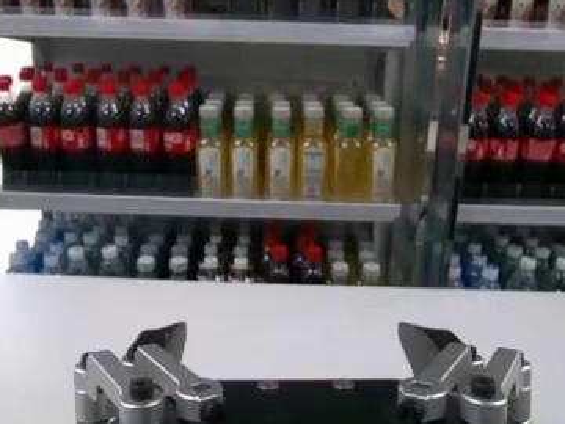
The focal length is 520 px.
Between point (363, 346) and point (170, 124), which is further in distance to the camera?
point (170, 124)

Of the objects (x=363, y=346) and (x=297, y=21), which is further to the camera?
(x=297, y=21)

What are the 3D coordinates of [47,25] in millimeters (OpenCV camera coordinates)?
(-464, -366, 993)

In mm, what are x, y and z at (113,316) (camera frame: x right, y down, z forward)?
(-169, 104, 510)

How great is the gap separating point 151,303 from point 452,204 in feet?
2.166

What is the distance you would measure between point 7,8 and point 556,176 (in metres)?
1.201

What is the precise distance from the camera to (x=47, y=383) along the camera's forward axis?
1.355 ft

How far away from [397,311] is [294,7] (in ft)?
2.369

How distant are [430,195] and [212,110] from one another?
0.469 metres

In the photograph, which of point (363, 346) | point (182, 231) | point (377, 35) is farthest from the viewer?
point (182, 231)

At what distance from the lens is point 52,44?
132.0cm

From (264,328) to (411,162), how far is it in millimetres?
657

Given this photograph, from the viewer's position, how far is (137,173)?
110.2cm

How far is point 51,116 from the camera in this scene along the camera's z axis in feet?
3.442

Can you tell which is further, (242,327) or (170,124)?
(170,124)

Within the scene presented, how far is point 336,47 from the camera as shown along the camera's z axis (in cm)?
133.0

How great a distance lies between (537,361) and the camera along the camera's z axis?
47.6 centimetres

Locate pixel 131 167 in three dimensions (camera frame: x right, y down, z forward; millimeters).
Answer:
(-326, -96, 1097)

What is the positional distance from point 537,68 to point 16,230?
1702 mm

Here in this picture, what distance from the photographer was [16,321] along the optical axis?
49.2 centimetres

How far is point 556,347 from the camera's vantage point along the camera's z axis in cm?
49.6

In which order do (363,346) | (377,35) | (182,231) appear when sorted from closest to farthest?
(363,346) < (377,35) < (182,231)

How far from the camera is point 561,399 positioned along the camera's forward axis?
0.428 m
